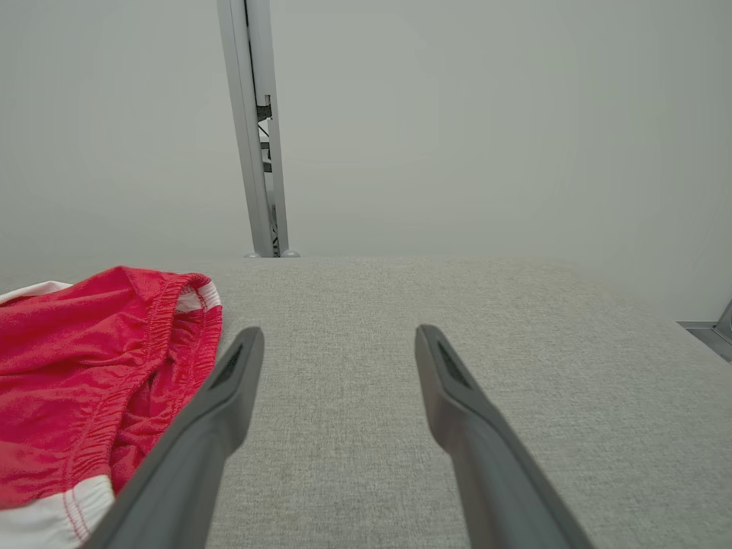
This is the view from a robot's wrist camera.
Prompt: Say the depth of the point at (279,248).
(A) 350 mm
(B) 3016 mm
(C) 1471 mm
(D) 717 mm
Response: (D)

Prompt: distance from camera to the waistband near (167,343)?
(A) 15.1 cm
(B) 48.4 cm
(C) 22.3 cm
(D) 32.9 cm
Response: (C)

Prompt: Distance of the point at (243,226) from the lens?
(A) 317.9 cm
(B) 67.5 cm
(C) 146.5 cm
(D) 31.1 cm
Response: (B)

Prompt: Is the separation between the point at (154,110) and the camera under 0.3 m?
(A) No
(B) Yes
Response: (A)

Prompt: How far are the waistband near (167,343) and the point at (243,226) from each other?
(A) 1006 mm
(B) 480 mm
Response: (B)

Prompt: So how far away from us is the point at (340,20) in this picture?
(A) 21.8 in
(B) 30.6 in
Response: (A)

